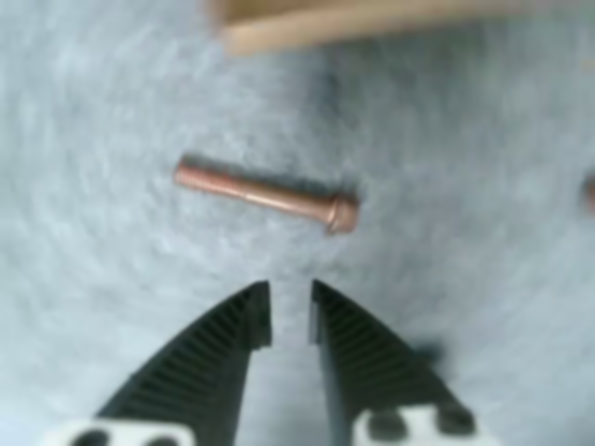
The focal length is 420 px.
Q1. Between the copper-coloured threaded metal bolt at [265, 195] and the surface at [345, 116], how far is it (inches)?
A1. 1.8 inches.

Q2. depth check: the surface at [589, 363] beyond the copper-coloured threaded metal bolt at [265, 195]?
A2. Yes.

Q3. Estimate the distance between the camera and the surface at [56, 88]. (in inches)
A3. 6.3 inches.

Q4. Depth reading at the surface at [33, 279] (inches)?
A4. 7.6 inches.

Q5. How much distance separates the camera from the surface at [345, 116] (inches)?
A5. 6.5 inches.

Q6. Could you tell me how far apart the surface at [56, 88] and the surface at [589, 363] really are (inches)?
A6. 11.2 inches.

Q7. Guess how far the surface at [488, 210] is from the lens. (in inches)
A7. 7.2 inches.

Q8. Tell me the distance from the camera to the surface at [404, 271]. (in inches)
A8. 7.7 inches.

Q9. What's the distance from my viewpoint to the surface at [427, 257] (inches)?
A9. 7.6 inches.

